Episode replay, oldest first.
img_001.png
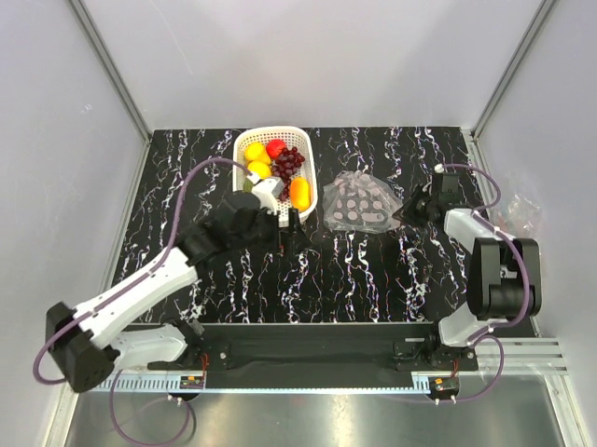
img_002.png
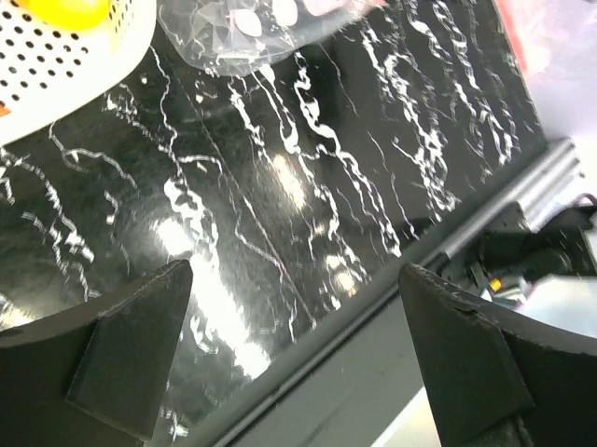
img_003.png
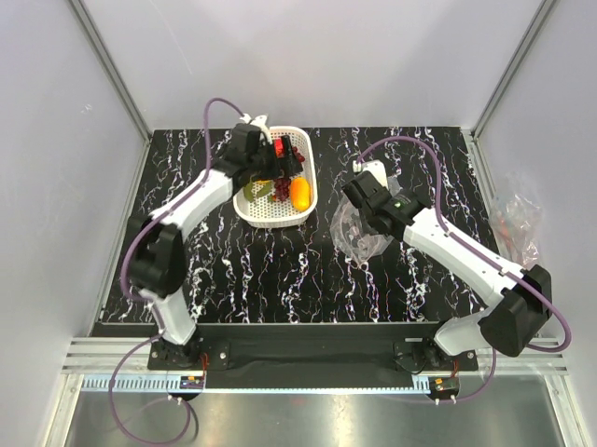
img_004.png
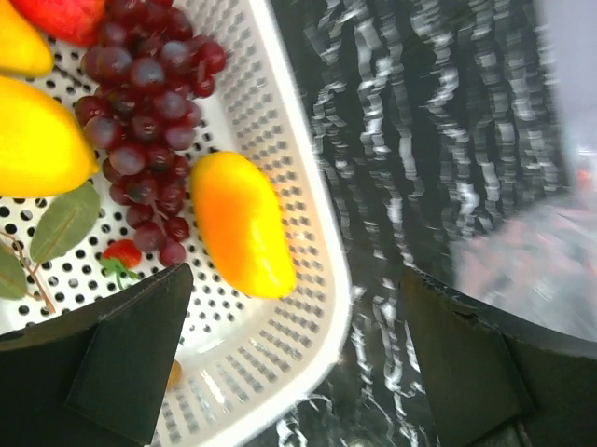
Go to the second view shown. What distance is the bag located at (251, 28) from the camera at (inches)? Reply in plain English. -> The depth is 11.4in.
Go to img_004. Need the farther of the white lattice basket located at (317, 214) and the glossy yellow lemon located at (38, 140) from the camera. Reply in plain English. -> The white lattice basket is deeper.
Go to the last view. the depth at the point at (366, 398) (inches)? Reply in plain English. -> It's 14.8in away.
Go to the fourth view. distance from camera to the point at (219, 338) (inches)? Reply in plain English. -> Its depth is about 11.8in.
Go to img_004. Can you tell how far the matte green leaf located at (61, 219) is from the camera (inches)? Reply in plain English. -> About 9.9in.
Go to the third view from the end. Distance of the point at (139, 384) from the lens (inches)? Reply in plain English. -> Somewhere near 4.1in.
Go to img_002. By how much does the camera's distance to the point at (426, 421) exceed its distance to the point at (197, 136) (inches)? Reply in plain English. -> It's 4.6in deeper.
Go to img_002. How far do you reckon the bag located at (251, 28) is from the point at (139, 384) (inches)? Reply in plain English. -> roughly 11.0in
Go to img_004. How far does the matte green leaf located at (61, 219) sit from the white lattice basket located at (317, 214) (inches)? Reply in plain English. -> Close to 7.0in.
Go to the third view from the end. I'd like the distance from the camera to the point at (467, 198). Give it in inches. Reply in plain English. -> Close to 20.1in.
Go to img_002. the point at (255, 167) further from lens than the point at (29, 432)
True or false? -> true
